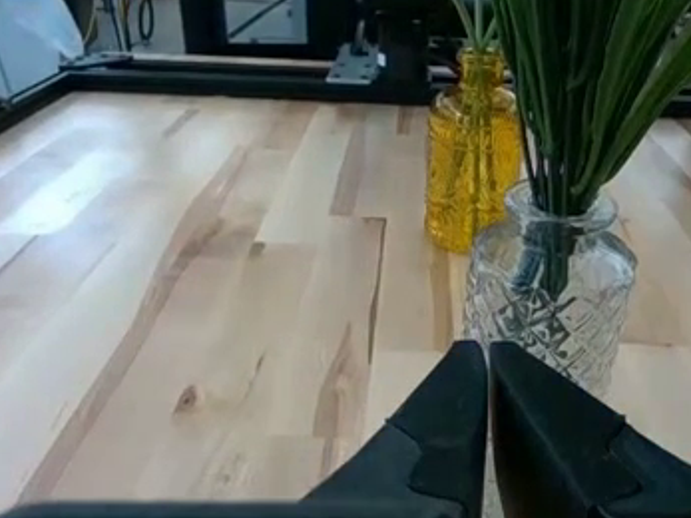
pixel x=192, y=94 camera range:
74 cm
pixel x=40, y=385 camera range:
33 cm
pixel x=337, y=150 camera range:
60 cm
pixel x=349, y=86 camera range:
72 cm
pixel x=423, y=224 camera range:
47 cm
